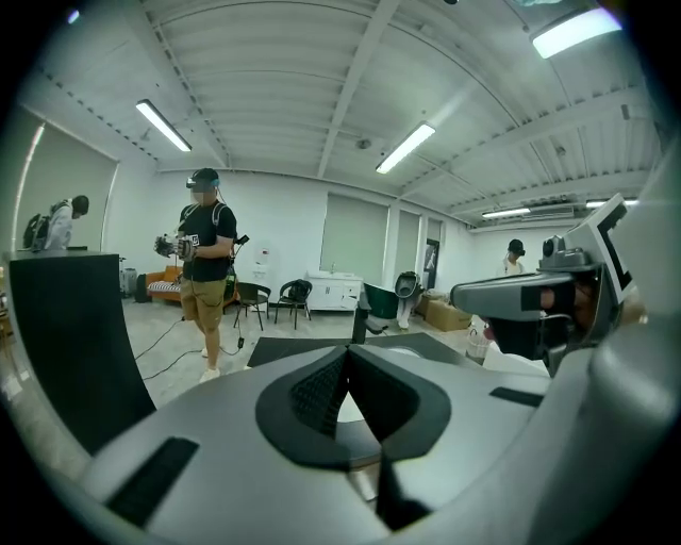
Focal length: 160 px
Let me know the depth of pixel (x=402, y=134). Use a full sentence. Along the camera's viewing axis, pixel (x=402, y=134) is 5.7 ft out.
what is distance of pixel (x=434, y=280) to the camera
Use a full sentence. Pixel (x=434, y=280) is at a depth of 14.7 ft.
Based on this photo, what's the distance between pixel (x=476, y=224) and pixel (x=221, y=356)? Use a full sentence. A straight line from pixel (x=476, y=224) to pixel (x=221, y=356) would be 22.3 ft long.
Estimate the distance between the camera and pixel (x=355, y=288). Use a full sentence. The range from the camera to pixel (x=355, y=288) is 9.8 ft.
In the actual world, pixel (x=434, y=280) is how far from pixel (x=296, y=327)? Use a full sentence. Between pixel (x=434, y=280) and pixel (x=296, y=327), the distance is 13.6 ft.
Tell me the distance between pixel (x=259, y=164) and pixel (x=355, y=288). Use a full sentence. Pixel (x=259, y=164) and pixel (x=355, y=288) are 10.0 ft apart.
